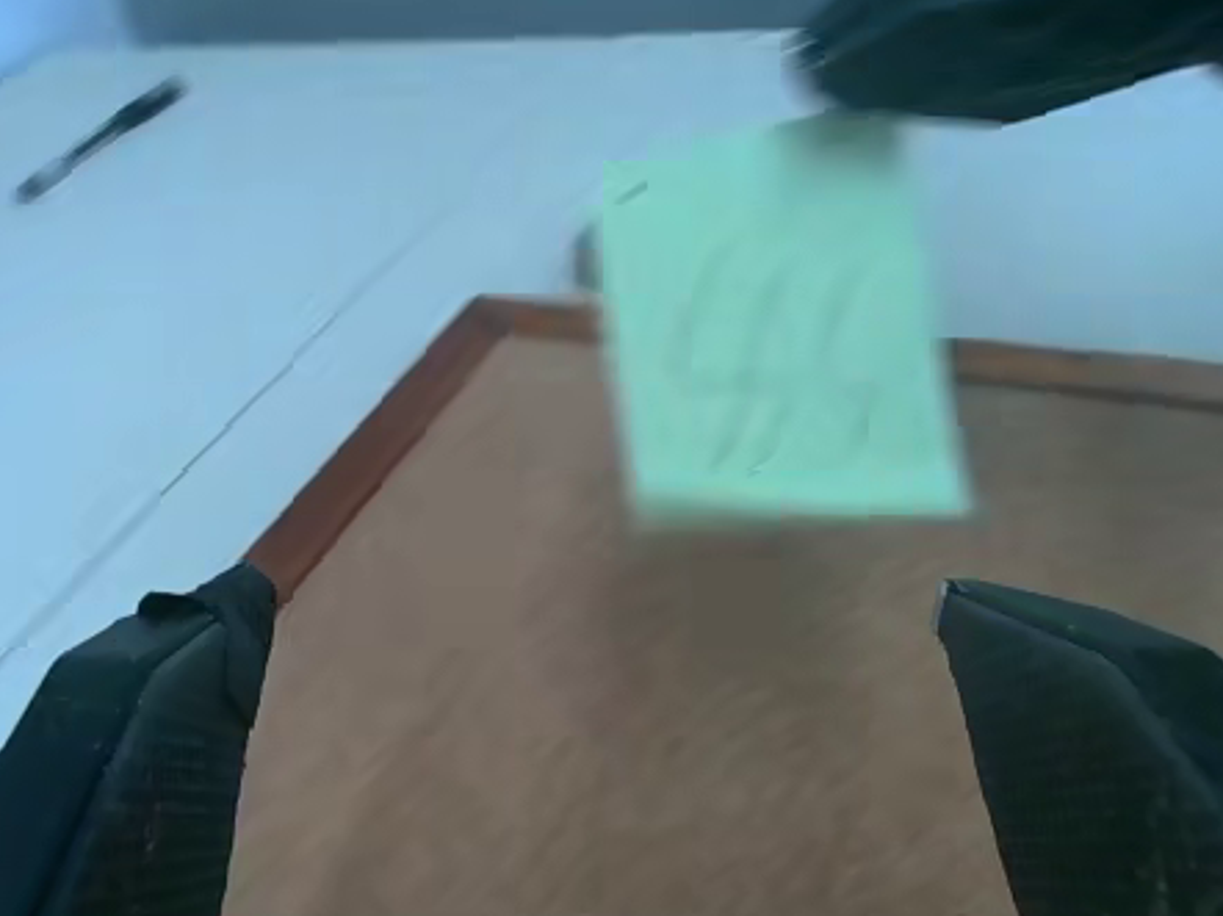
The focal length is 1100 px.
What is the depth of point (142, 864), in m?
0.07
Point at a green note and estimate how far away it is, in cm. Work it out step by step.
Location: (781, 383)
Endpoints: (741, 138), (804, 512)
Size in pixels = √((804 − 741)² + (512 − 138)²) = 379 px
True size ≈ 6.2 cm
Depth = focal length × true size / size in pixels = 1100 × 6.2 / 379 = 18.0 cm
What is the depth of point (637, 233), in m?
0.18
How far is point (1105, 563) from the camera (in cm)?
22.3
